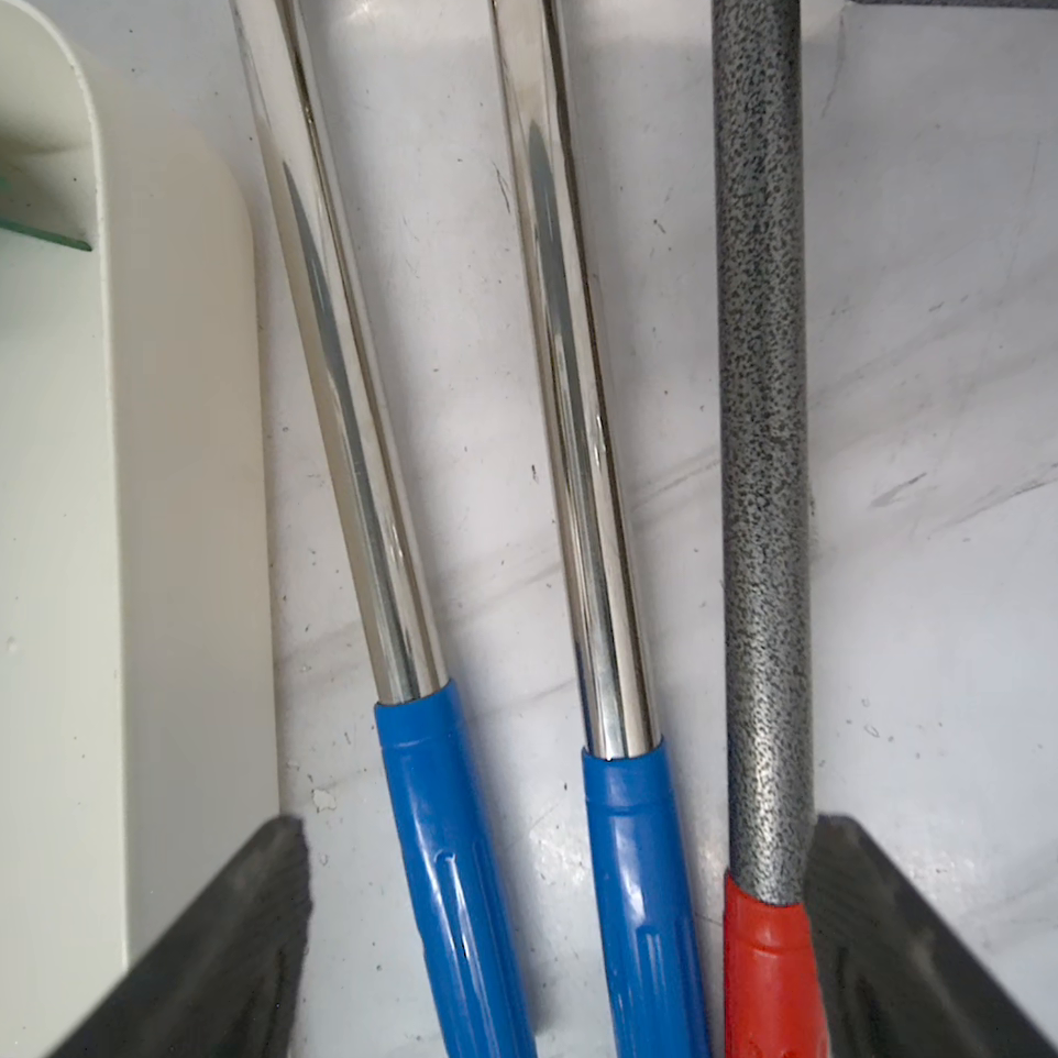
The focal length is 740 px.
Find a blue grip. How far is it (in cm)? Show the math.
Pixel: (469, 943)
Endpoints: (414, 905), (501, 886)
Apparent span = sqrt((501 - 414)**2 + (905 - 886)**2) = 89 px
Real span ~ 2.6 cm
Distance from the camera = focal length * real span / apparent span = 740 * 2.6 / 89 = 21.6 cm
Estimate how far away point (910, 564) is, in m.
0.210
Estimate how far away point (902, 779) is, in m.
0.209
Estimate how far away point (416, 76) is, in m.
0.251
